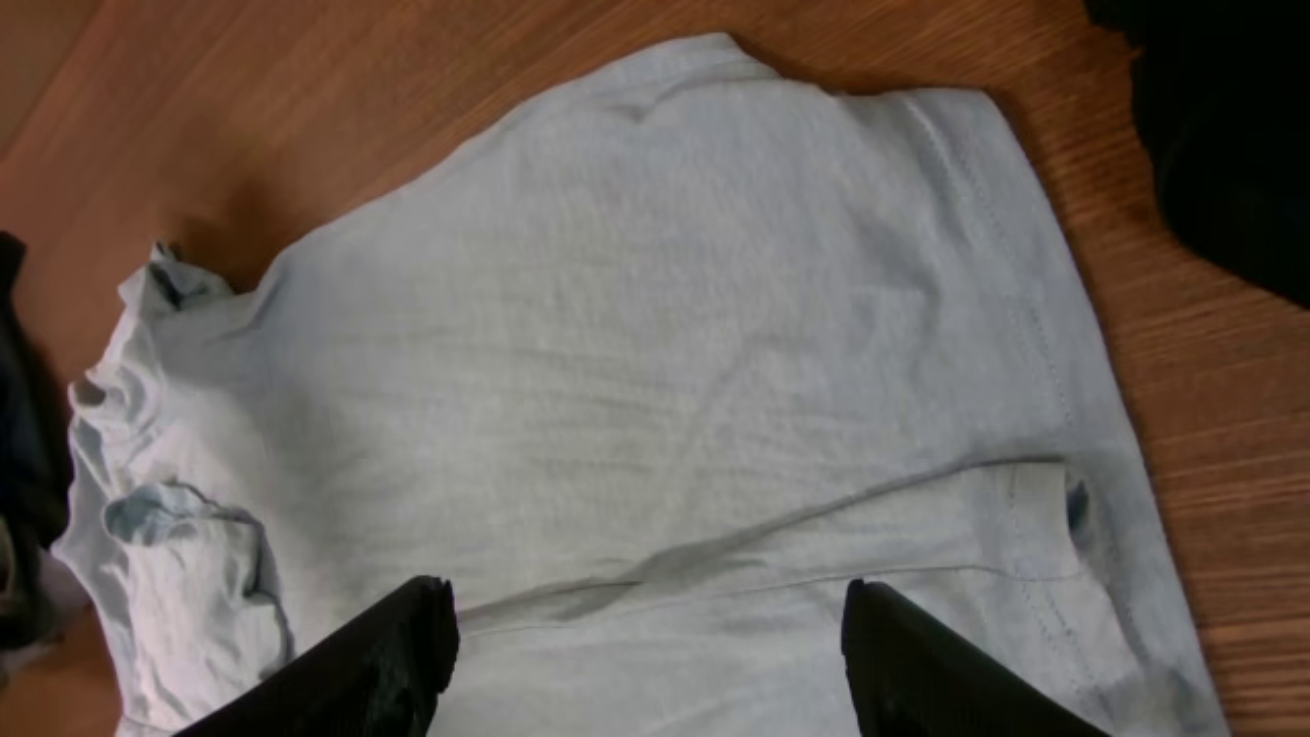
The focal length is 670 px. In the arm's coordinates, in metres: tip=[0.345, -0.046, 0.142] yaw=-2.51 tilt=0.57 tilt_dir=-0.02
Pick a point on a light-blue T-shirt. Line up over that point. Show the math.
Light-blue T-shirt: at (656, 326)
Where the gripper would land: (849, 431)
Error right in the picture ~ -0.076 m
Error up in the picture ~ 0.035 m
Picture right, in the arm's axes = (cos(yaw), sin(yaw)) = (cos(-2.51), sin(-2.51)) = (-0.807, -0.590)
Picture up, in the arm's axes = (-sin(yaw), cos(yaw)) = (0.590, -0.807)
Move = error right * picture right + error up * picture up = -0.076 * (-0.807, -0.590) + 0.035 * (0.590, -0.807) = (0.082, 0.017) m
Target = tip + move = (0.345, -0.046) + (0.082, 0.017) = (0.427, -0.029) m
Distance to move = sqrt(0.082**2 + 0.017**2) = 0.084 m
Lined up to begin with (within 0.02 m)? 0.084 >= 0.02, so no
